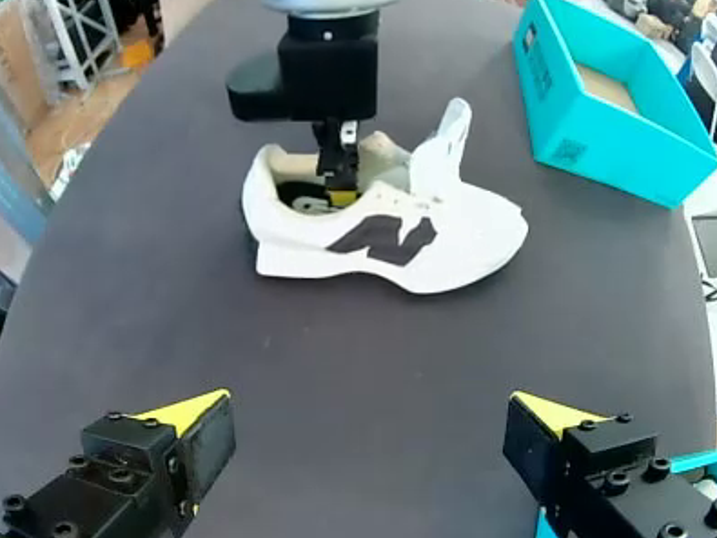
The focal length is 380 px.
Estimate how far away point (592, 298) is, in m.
0.416
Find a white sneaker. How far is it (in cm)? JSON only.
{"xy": [427, 231], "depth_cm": 34.7}
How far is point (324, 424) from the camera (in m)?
0.325
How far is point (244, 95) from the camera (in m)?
0.237
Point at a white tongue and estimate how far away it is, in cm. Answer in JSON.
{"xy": [436, 162], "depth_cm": 31.0}
